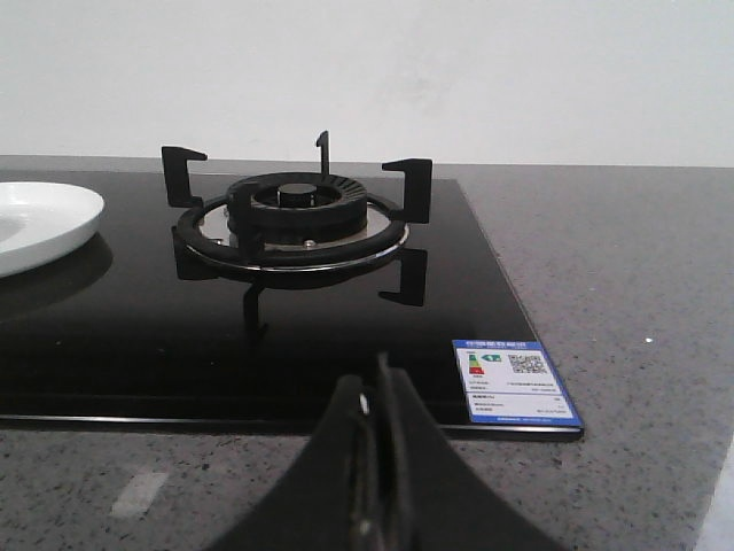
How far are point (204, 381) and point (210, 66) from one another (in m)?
0.501

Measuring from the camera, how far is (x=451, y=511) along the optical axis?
0.068m

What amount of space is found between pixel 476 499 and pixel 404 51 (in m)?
0.646

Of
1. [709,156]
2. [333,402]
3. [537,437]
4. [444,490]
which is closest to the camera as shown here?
[444,490]

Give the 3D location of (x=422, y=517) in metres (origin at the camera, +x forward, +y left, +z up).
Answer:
(0.066, -0.007, -0.030)

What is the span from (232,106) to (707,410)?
1.913 feet

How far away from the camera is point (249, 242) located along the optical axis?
0.377 m

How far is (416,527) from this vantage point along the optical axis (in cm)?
6.5

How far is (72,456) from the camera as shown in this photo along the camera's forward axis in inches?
8.82

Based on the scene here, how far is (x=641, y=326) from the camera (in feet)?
1.087

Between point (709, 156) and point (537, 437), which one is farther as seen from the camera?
point (709, 156)

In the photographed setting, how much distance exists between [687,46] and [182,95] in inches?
23.15

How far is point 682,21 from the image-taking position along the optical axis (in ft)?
2.103

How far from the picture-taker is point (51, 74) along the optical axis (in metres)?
0.665

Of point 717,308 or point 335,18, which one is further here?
point 335,18

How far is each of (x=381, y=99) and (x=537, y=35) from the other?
190mm

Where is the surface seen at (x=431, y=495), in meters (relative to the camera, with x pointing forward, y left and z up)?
(0.072, -0.009, -0.029)

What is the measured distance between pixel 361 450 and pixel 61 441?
19.6 cm

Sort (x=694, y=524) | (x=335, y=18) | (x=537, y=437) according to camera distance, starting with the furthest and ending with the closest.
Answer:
(x=335, y=18) > (x=537, y=437) > (x=694, y=524)

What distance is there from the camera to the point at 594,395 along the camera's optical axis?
0.878ft

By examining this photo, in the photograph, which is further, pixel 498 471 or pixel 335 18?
pixel 335 18

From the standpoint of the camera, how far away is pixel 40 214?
1.511ft

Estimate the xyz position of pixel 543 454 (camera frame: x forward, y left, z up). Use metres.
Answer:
(0.229, -0.073, -0.077)
